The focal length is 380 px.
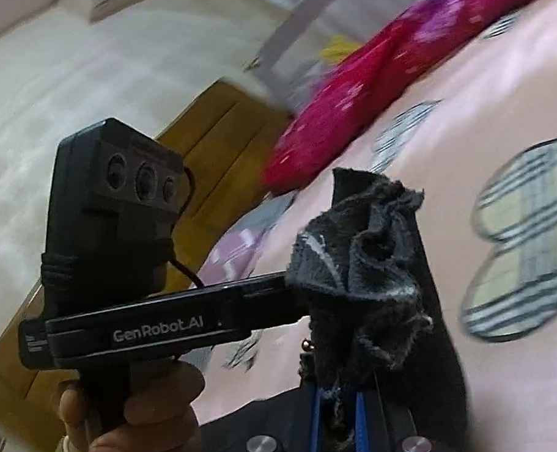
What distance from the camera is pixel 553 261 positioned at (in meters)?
0.198

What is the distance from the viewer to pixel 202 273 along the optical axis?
1.074 metres

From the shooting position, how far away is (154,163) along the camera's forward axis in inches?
7.21

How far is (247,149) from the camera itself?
1.668 metres

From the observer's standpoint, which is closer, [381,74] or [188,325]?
[188,325]

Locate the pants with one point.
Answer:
[369,271]

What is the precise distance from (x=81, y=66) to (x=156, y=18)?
0.647 m

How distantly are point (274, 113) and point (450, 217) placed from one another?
1.624 meters

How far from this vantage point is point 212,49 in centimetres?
202.9

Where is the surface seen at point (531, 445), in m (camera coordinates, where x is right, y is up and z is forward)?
(0.125, -0.109, 0.133)

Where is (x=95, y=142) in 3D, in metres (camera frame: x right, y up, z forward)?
(-0.077, 0.036, 0.141)

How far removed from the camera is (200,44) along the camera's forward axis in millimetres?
2012

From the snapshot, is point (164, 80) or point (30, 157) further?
point (164, 80)

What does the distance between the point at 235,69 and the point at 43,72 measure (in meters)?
1.061

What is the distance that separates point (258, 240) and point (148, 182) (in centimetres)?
85.3

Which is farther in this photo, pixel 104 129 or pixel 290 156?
pixel 290 156

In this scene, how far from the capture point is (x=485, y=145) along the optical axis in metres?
0.364

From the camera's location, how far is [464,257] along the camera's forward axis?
0.960 feet
